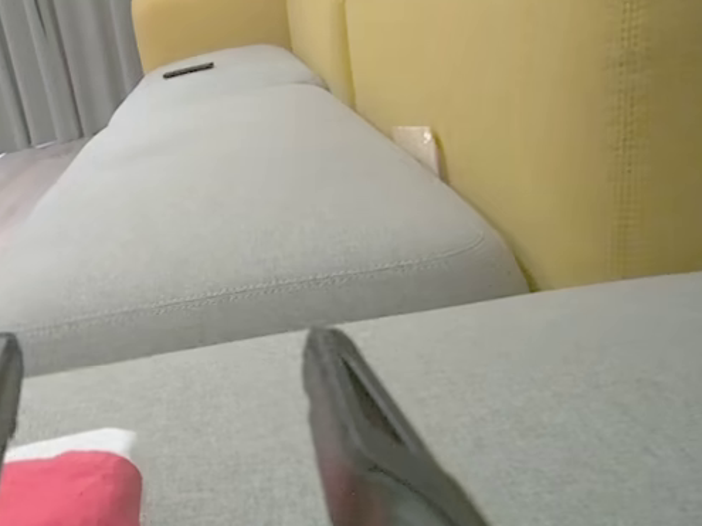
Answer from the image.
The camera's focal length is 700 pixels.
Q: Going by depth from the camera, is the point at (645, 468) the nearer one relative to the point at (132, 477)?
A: No.
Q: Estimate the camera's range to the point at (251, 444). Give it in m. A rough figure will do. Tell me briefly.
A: 0.33 m or so.
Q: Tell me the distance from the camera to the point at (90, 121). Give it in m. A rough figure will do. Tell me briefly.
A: Maybe 3.62 m.
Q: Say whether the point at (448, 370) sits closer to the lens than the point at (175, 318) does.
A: Yes.
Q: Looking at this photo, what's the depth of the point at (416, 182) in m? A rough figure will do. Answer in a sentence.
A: It's about 0.82 m away.
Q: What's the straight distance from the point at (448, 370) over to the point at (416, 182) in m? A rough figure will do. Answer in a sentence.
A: My estimate is 0.45 m.
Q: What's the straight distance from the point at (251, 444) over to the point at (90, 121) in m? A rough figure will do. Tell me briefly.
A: Roughly 3.66 m in a straight line.
